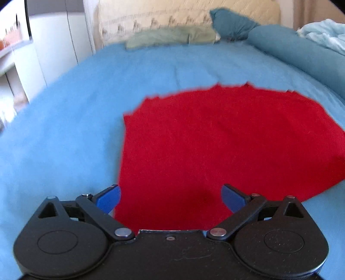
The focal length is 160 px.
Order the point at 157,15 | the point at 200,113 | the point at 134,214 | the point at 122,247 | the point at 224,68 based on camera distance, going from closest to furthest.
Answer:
the point at 122,247 → the point at 134,214 → the point at 200,113 → the point at 224,68 → the point at 157,15

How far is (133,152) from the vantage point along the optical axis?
7.96 inches

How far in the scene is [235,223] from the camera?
0.217 ft

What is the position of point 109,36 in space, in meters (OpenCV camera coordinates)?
(-0.590, -1.099, 1.188)

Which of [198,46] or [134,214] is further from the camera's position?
[198,46]

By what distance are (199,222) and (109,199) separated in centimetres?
8.5

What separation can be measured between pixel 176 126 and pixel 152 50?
0.78m

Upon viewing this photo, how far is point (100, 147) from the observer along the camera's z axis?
22.6 centimetres

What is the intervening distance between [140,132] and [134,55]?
0.72m

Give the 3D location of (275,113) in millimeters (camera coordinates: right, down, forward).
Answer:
(196, -68, 252)

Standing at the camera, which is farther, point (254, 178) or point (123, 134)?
point (123, 134)

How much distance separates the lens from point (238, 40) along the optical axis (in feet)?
3.43

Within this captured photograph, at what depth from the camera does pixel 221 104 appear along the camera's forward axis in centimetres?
28.0

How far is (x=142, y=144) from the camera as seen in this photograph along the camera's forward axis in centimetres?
21.2

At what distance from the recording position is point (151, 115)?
0.873 ft

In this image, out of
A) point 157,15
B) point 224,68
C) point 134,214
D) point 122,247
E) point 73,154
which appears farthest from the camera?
point 157,15

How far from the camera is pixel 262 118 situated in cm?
24.3

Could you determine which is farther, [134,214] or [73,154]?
[73,154]

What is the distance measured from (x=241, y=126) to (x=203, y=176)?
111 mm

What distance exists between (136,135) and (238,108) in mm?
186

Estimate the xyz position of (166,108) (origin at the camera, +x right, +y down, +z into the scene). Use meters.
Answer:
(-0.008, -0.072, 0.278)

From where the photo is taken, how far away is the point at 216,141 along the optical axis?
0.21 metres

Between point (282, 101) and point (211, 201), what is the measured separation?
0.986 ft
